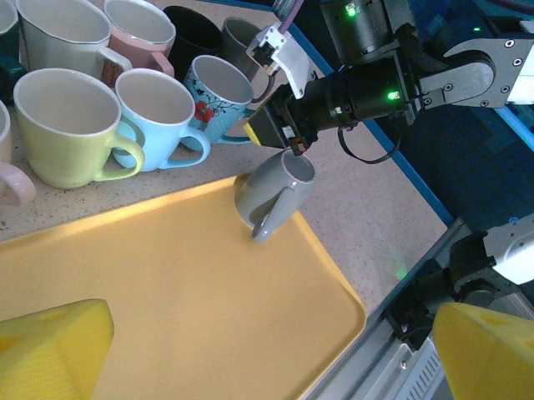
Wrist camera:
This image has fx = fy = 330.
If we only count the gripper's forward direction, how far is the grey mug seen at (275, 194) from the fingertips? Answer: The grey mug seen at (275, 194) is 282 millimeters ahead.
How far across, left or right, is the grey mug seen at (275, 194) from the jaws? Answer: Around 4 millimeters to the right.
